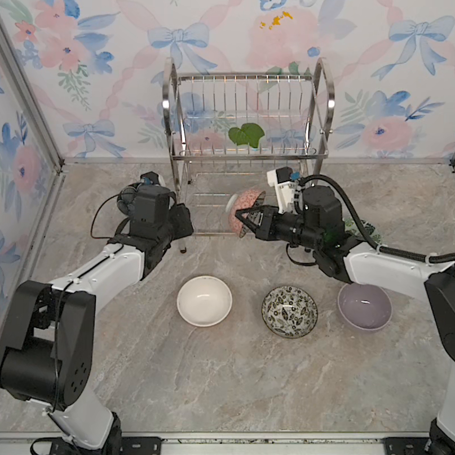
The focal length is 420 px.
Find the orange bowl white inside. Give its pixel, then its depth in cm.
(204, 300), 93.1 cm
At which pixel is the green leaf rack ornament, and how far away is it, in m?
(249, 132), 0.903 m
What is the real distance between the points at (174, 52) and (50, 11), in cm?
28.1
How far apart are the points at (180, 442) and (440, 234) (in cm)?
78.1
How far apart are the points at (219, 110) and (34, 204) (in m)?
0.573
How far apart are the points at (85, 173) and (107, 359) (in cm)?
55.8
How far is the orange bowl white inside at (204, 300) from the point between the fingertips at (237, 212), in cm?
21.4
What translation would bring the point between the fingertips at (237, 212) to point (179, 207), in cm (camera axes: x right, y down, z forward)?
-11.8, -1.1, -3.9
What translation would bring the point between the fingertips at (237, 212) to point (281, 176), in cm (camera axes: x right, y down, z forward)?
8.5, -7.2, -6.0
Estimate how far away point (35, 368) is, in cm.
46.8
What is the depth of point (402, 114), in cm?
115.0
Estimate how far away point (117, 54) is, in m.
1.014
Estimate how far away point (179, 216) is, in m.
0.853
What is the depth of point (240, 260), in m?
1.020
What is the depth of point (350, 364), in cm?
86.8
